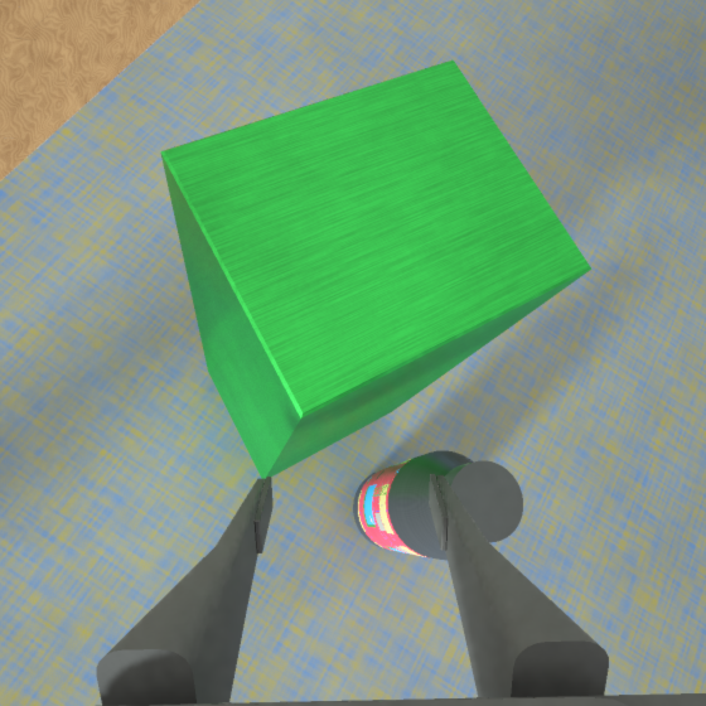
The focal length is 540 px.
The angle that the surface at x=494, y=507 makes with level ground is 0 degrees.
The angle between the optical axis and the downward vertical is 20 degrees.
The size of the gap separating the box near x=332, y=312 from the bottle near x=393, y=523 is 2.8 centimeters.
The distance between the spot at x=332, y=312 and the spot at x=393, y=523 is 14.7 centimeters.
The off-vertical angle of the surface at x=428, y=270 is 90 degrees.
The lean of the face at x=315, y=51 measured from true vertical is 90 degrees.
